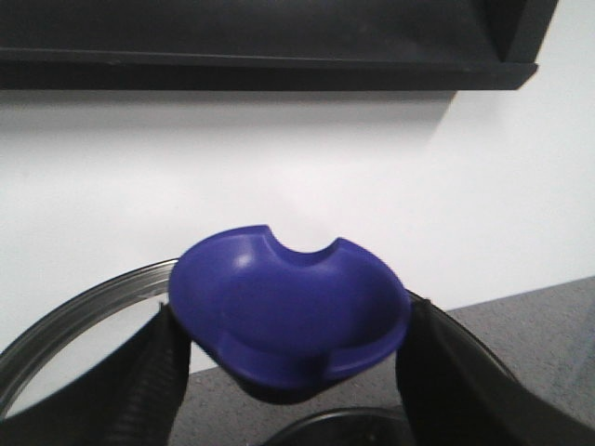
Estimate the real-world distance between the point at (223, 125) and the point at (551, 301). Reply in plain English. -> Between the point at (223, 125) and the point at (551, 301), the distance is 51.7 centimeters.
Between the point at (347, 250) and the point at (335, 177), which is nearer the lens? Reply in plain English. -> Between the point at (335, 177) and the point at (347, 250), the one closer to the camera is the point at (347, 250).
is the point at (422, 196) closer than 90 centimeters to the camera
True or false? -> true
Can you tell if the point at (223, 125) is closer to the camera than the point at (215, 415)? True or false? -> true
How far from the camera would you say the point at (54, 23) is? Reply in plain English. -> The point at (54, 23) appears at a camera distance of 23.9 centimeters.
Is the gap between the camera and the point at (551, 301) smaller than 27 centimeters? True or false? -> false
